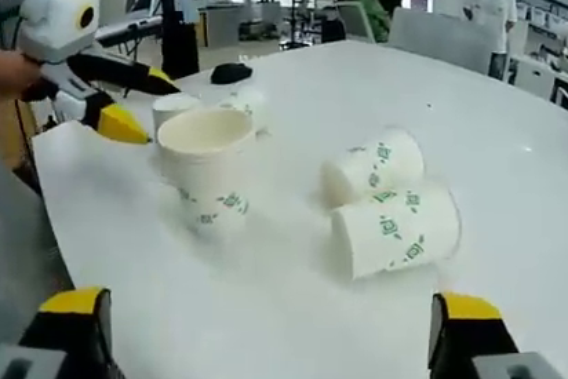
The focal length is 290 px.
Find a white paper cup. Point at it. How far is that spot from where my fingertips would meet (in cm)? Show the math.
Where the fingertips would meet: at (293, 275), depth ≈ 12.8 cm
White paper cup: at (250, 101), depth ≈ 35.9 cm
Forward = object depth − fingertip depth = 35.9 − 12.8 = 23.1 cm
Right of the fingertips ≈ -3.5 cm
Down from the fingertips ≈ -12.6 cm
Total distance = √(forward² + right² + down²) = √(23.1² + (-3.5)² + (-12.6)²) = 26.5 cm
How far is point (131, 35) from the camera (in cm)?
51.0
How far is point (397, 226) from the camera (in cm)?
17.0
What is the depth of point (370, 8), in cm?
192.9
